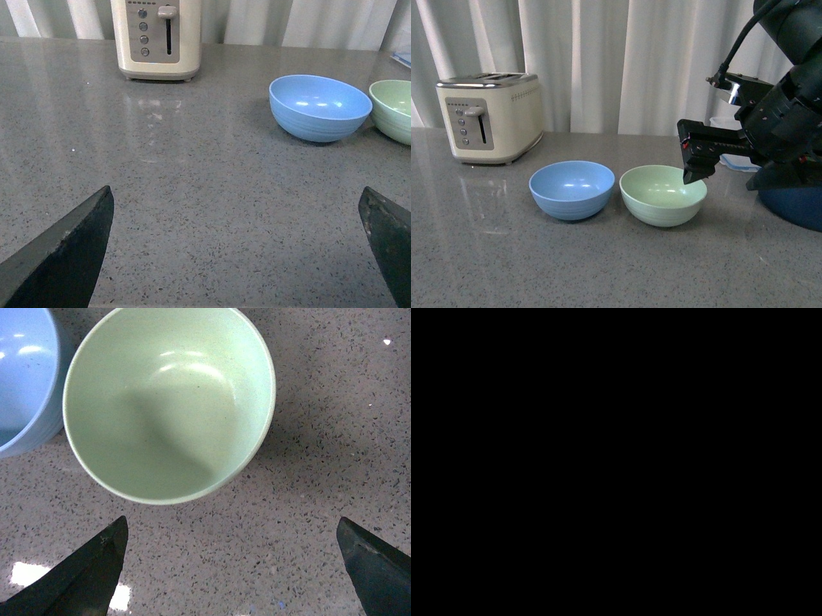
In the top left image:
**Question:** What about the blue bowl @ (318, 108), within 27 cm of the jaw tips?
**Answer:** no

